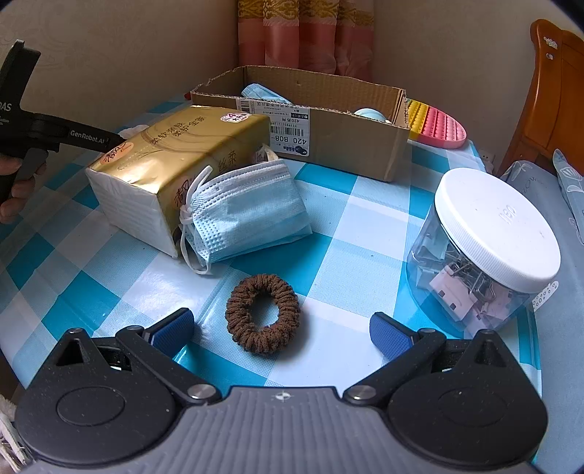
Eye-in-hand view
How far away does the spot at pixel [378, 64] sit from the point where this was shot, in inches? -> 33.1
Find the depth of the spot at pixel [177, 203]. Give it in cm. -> 15.7
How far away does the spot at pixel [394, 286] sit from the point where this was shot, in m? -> 0.173
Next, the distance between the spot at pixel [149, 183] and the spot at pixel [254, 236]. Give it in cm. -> 7.2
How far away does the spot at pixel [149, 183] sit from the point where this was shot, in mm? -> 145
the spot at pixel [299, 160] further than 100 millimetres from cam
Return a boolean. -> True
